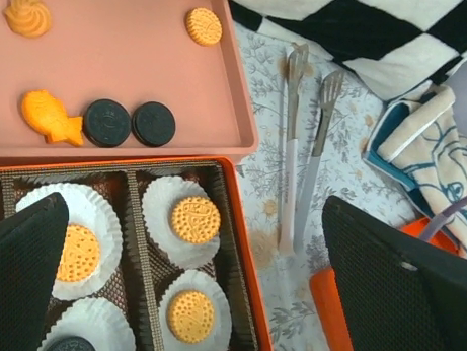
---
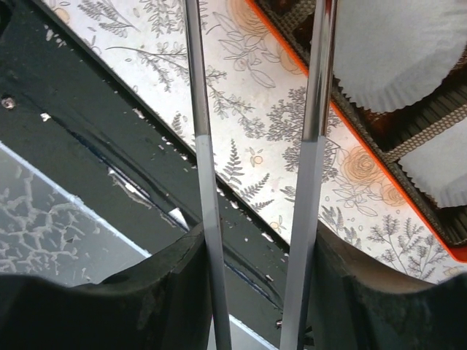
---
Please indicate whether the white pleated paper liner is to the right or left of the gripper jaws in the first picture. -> left
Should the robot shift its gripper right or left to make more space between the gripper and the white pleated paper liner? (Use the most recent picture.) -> left
